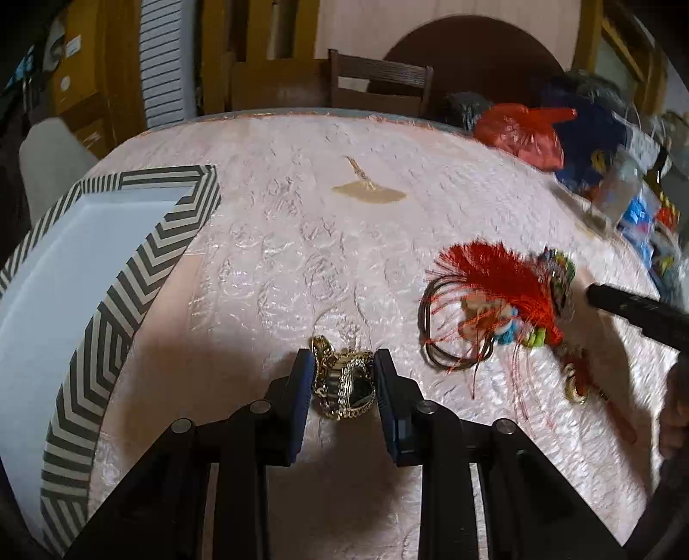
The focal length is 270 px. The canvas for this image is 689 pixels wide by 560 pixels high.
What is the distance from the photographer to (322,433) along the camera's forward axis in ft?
0.34

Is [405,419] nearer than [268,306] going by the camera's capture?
Yes

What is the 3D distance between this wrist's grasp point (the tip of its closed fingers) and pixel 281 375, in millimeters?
33

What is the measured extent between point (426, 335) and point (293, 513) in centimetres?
11.6

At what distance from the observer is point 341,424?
109 millimetres

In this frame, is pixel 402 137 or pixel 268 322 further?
pixel 402 137

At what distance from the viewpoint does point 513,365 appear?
13.6 centimetres

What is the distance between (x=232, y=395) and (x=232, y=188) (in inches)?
7.78

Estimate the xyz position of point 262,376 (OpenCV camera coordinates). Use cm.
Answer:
(-4.0, 4.2, 11.9)

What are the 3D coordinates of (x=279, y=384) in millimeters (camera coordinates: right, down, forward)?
(-24, 35, 90)

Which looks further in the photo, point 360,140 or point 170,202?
point 360,140

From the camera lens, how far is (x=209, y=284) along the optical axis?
0.493 feet

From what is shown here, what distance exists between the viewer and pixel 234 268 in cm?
16.1

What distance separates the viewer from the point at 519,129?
41.3cm

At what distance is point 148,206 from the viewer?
196 mm

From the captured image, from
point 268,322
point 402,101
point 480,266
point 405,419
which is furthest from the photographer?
point 402,101

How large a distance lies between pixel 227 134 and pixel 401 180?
287mm

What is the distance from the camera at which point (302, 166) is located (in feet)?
0.88

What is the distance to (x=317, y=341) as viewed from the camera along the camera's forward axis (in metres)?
0.13

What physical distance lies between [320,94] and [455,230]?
2.789ft

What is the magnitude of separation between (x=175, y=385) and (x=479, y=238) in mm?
254

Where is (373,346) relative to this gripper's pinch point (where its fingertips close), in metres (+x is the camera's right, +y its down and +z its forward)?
(0.016, -0.005, 0.007)

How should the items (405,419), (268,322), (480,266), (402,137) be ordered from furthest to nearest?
(402,137)
(480,266)
(268,322)
(405,419)

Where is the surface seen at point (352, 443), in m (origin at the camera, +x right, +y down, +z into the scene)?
(0.003, 0.068, 0.103)

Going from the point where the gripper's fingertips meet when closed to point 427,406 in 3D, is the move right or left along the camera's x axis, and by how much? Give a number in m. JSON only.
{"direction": "right", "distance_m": 0.027}

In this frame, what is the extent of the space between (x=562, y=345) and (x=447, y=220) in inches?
5.92

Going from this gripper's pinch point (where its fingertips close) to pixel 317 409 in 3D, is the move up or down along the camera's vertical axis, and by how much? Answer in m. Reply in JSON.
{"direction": "down", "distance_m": 0.020}
